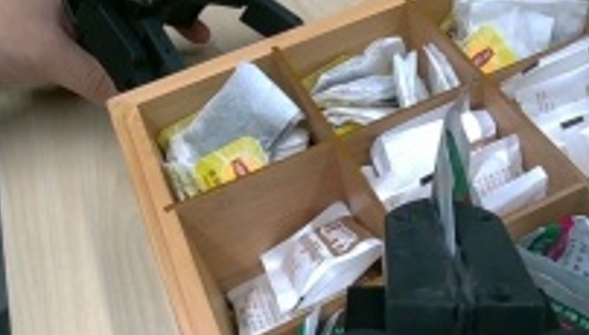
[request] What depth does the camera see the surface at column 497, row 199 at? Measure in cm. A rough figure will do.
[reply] 22 centimetres
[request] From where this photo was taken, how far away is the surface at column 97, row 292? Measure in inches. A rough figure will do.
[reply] 13 inches
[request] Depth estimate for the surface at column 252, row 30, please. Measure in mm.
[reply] 450 millimetres
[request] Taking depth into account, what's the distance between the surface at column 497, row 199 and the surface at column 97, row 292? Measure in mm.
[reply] 204 millimetres
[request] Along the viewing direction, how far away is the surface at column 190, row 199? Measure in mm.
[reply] 250 millimetres
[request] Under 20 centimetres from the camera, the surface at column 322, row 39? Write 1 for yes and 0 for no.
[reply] 0
